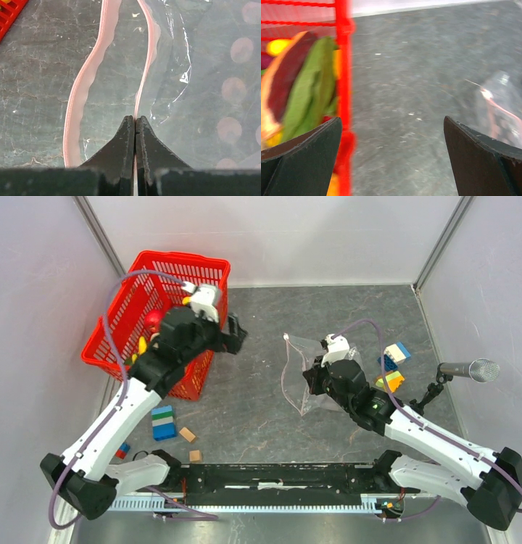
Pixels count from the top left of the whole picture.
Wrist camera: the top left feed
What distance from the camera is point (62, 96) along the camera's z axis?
1.237 ft

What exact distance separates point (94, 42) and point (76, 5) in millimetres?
76

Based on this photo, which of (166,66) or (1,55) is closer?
(166,66)

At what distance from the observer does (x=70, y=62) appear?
38.6 centimetres

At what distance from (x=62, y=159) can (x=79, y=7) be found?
0.23m

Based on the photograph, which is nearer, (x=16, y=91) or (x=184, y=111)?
(x=184, y=111)

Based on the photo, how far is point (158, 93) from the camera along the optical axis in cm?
32.5

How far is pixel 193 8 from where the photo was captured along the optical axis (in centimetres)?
33.7

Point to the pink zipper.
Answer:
[82,85]

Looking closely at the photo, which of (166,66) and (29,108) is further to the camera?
(29,108)

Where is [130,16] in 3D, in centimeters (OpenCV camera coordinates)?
(0.0, -11.7, 37.4)

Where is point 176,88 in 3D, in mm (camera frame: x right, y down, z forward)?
(56, -11, 319)

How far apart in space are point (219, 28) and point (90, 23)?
0.611 ft

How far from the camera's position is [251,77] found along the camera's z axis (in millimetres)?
301

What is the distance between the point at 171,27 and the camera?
0.34 m

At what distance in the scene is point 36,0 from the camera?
0.43m

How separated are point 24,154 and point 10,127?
0.05 meters

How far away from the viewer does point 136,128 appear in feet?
0.41
